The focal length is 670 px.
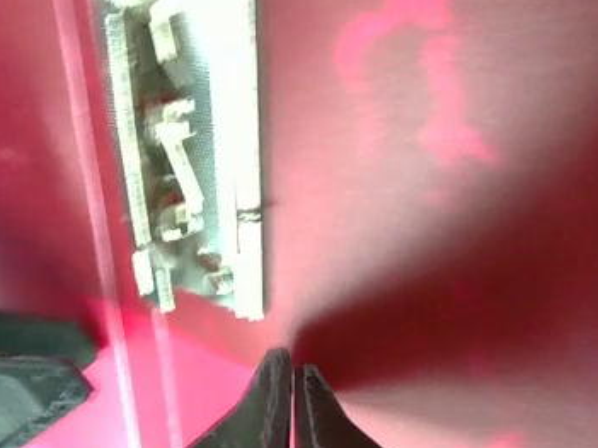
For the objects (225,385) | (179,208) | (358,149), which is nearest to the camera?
(358,149)

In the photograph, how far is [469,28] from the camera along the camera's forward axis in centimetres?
9.9

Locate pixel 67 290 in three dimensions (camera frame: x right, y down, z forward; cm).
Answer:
(-6.7, 1.9, 19.2)

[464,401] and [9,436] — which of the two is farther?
[9,436]

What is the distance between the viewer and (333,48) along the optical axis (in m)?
0.113

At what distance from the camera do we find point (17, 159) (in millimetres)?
178

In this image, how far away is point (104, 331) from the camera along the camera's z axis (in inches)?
7.45

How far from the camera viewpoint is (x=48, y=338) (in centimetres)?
18.4

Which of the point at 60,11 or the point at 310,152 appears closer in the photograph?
the point at 310,152

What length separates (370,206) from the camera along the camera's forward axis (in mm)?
121

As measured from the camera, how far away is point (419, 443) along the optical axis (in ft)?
0.450

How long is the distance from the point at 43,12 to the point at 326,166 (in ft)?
0.246

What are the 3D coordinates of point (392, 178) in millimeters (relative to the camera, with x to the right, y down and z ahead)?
(16, -8, 116)

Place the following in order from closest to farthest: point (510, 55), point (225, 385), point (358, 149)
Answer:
point (510, 55) → point (358, 149) → point (225, 385)

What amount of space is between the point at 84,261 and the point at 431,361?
0.101 m

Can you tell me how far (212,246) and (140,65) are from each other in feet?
0.128

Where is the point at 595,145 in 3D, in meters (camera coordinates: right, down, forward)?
(0.042, -0.011, 0.096)

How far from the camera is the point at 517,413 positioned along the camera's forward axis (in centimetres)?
12.1

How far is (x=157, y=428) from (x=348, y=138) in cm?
12.0

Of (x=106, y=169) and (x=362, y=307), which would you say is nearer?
(x=362, y=307)

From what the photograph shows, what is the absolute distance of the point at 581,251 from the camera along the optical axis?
102 mm

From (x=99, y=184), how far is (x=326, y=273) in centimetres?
6.4

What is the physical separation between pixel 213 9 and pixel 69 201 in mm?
77
